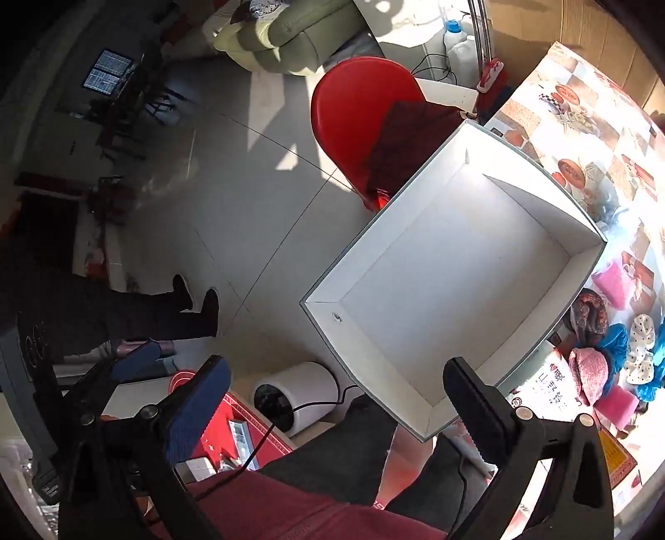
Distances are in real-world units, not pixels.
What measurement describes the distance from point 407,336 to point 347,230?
0.738 m

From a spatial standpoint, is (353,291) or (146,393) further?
(146,393)

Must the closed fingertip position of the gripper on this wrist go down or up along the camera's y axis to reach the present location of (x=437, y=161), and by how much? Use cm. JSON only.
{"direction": "up", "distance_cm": 17.1}

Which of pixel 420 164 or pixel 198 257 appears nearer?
pixel 420 164

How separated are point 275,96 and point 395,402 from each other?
170.0 centimetres

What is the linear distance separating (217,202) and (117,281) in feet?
5.847

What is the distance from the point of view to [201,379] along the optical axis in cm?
8.4

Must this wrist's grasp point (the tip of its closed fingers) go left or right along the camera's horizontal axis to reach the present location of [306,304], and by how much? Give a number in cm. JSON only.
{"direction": "left", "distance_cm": 3.3}

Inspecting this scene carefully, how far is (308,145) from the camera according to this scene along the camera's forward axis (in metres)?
1.112

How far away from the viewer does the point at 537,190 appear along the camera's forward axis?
20.9 centimetres

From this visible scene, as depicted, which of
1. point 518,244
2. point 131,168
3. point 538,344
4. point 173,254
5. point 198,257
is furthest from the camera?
point 131,168

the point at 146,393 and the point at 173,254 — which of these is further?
the point at 173,254

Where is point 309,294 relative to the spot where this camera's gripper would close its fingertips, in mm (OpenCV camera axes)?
(-29, -25, 151)

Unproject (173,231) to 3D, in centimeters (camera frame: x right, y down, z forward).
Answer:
(-122.2, -39.9, 162.7)

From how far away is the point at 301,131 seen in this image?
113.8cm

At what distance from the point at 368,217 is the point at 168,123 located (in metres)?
2.819

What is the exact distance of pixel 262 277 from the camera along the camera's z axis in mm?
1185

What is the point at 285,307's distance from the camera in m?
1.117

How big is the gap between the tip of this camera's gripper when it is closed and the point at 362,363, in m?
0.163

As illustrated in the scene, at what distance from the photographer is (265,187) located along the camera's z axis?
121.2 cm

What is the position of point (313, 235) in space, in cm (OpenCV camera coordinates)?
(-9.4, -20.5, 107.1)

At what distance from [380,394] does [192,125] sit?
2528mm

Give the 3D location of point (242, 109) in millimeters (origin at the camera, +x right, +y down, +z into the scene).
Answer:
(-649, -1217, 1399)

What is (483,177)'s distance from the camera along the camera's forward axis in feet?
0.944

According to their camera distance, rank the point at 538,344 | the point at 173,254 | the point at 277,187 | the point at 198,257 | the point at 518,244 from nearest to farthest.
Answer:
1. the point at 538,344
2. the point at 518,244
3. the point at 277,187
4. the point at 198,257
5. the point at 173,254

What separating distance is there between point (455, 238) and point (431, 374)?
180 mm

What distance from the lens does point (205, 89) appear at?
5.720ft
